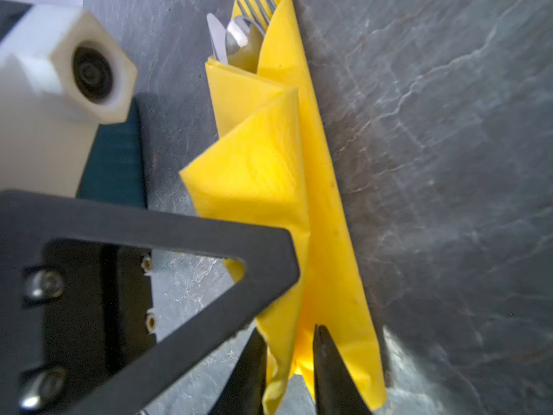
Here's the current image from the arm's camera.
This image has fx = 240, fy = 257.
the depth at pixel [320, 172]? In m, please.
It's roughly 0.102 m from the lens.
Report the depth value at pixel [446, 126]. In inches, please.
About 3.0 in.
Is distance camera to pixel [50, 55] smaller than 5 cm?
no
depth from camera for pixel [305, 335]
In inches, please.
I'd estimate 4.2 in.
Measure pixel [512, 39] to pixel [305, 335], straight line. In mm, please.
Looks like 119 mm.
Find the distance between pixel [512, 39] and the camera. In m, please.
Close to 0.062 m.
